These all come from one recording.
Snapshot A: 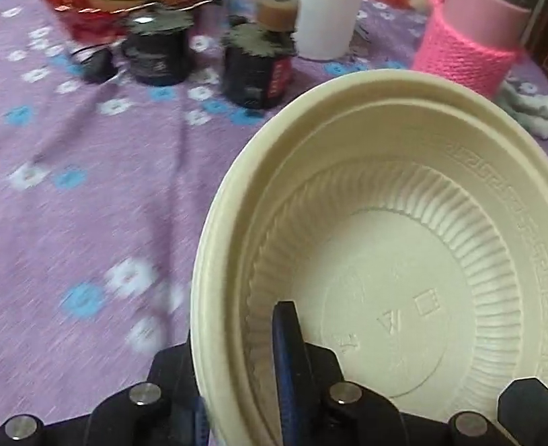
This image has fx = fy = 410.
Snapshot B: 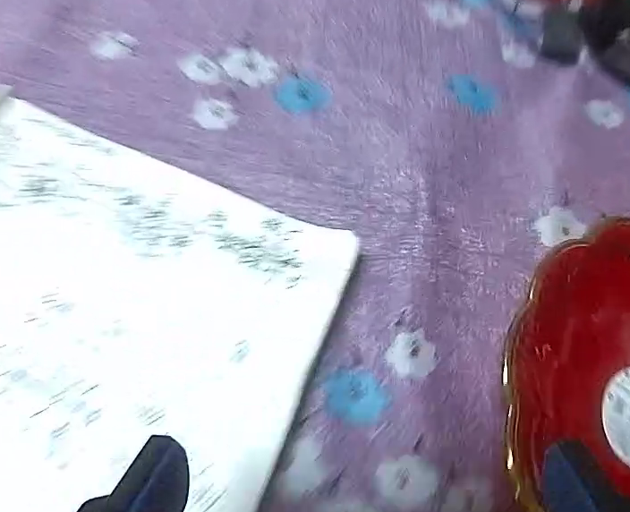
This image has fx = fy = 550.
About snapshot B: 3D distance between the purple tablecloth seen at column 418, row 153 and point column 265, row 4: 119 millimeters
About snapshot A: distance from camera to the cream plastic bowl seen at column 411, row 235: 151 millimeters
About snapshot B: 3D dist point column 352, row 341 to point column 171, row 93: 136 millimeters
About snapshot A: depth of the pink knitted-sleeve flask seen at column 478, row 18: 253 millimeters
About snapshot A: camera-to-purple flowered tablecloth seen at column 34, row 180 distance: 246 millimeters
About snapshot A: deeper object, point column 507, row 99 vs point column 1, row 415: Point column 507, row 99
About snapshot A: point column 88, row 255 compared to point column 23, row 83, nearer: Point column 88, row 255
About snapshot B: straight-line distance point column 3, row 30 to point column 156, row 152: 125 millimeters
